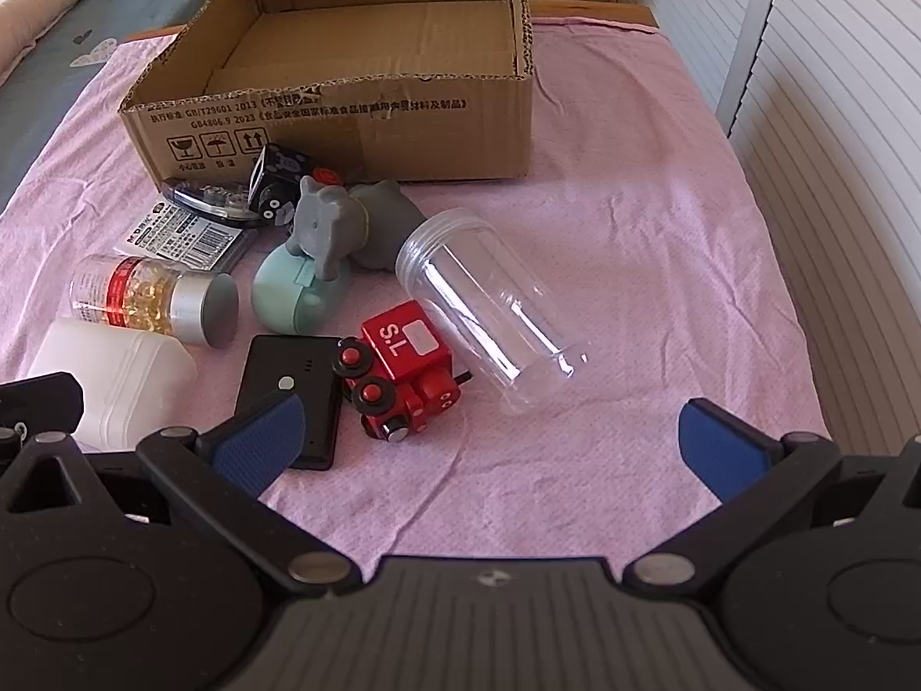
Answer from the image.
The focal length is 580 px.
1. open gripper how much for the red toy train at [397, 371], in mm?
About 49 millimetres, judging by the image.
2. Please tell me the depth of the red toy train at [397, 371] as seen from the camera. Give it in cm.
Around 24.5 centimetres.
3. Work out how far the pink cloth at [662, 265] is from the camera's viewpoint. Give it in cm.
Looks like 31.8 centimetres.
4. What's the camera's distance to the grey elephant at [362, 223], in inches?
Looks like 10.9 inches.
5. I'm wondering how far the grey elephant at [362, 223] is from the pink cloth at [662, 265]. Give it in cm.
Approximately 16.5 centimetres.
